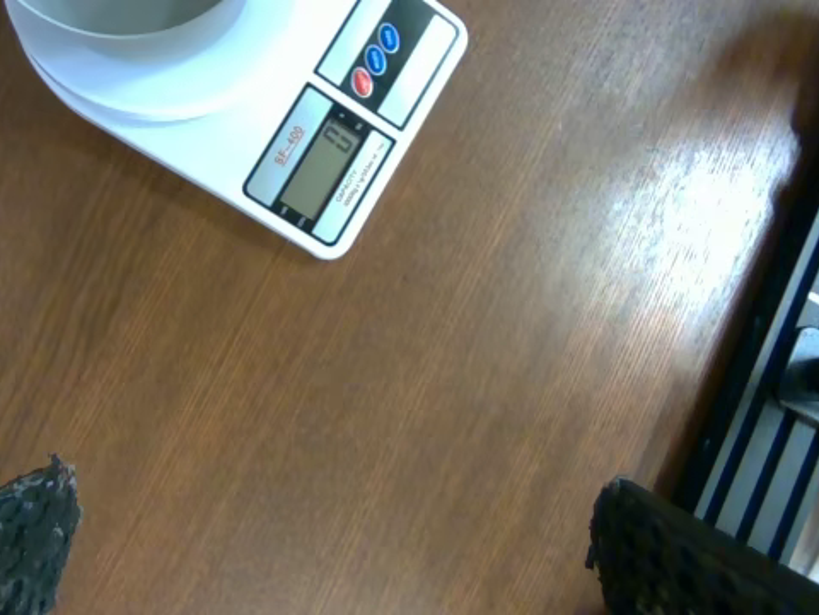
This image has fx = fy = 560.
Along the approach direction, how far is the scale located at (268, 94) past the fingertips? 9.0 in
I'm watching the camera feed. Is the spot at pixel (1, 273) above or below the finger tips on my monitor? above
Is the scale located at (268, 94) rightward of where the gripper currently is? no
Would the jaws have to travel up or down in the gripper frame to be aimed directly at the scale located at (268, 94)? up
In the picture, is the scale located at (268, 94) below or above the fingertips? above
